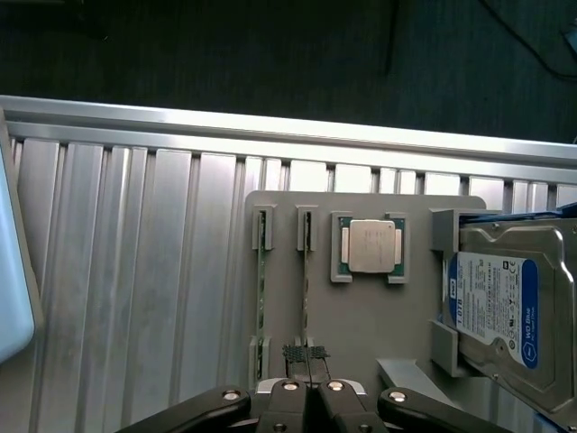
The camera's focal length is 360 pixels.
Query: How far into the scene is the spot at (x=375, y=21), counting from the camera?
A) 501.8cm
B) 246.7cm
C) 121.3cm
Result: C) 121.3cm
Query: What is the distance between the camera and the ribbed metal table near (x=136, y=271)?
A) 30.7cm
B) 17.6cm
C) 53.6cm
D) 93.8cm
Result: A) 30.7cm
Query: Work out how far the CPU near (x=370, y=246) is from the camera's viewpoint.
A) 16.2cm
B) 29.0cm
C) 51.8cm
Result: B) 29.0cm
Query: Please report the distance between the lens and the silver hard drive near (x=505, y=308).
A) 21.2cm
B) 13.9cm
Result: A) 21.2cm
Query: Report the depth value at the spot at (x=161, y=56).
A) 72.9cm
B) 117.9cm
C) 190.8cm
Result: B) 117.9cm
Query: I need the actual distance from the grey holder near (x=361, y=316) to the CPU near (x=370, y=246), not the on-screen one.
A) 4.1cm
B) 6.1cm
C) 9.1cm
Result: B) 6.1cm
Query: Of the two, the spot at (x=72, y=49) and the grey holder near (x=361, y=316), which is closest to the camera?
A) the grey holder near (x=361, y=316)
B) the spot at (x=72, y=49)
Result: A) the grey holder near (x=361, y=316)
